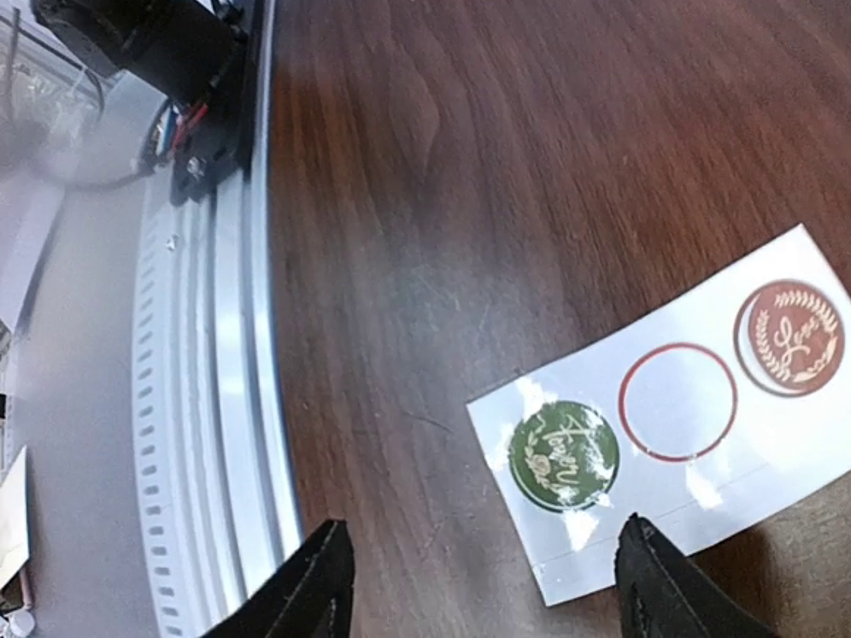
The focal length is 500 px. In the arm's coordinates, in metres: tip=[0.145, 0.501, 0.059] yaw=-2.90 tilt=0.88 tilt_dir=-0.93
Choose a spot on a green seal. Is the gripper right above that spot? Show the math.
Green seal: at (562, 448)
Where the gripper would land: (553, 524)
Gap right in the picture ≈ 0.004 m
Gap up in the picture ≈ 0.023 m
Picture right, in the arm's axes = (cos(yaw), sin(yaw)) = (cos(-2.90), sin(-2.90)) = (-0.971, -0.239)
Picture up, in the arm's axes = (-sin(yaw), cos(yaw)) = (0.239, -0.971)
Move = gap right × picture right + gap up × picture up = 0.004 × (-0.971, -0.239) + 0.023 × (0.239, -0.971) = (0.002, -0.023) m
Goal = tip + move = (0.145, 0.501) + (0.002, -0.023) = (0.147, 0.478) m
Length of the move = √(0.002² + (-0.023)²) = 0.023 m
Lined up (within 0.02 m)? 0.023 ≥ 0.02, so no
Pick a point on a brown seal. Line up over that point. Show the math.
Brown seal: at (787, 330)
Where the gripper would land: (553, 524)
Gap right in the picture ≈ 0.071 m
Gap up in the picture ≈ 0.046 m
Picture right, in the arm's axes = (cos(yaw), sin(yaw)) = (cos(-2.90), sin(-2.90)) = (-0.971, -0.239)
Picture up, in the arm's axes = (-sin(yaw), cos(yaw)) = (0.239, -0.971)
Move = gap right × picture right + gap up × picture up = 0.071 × (-0.971, -0.239) + 0.046 × (0.239, -0.971) = (-0.058, -0.062) m
Goal = tip + move = (0.145, 0.501) + (-0.058, -0.062) = (0.087, 0.439) m
Length of the move = √((-0.058)² + (-0.062)²) = 0.085 m
Lined up before the move (within 0.02 m)? 0.085 ≥ 0.02, so no
